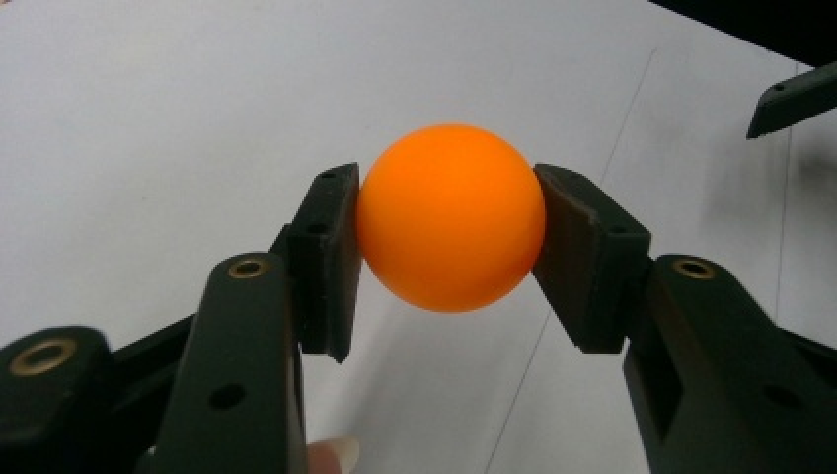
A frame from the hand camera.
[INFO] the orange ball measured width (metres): 0.04
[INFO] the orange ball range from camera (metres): 0.09
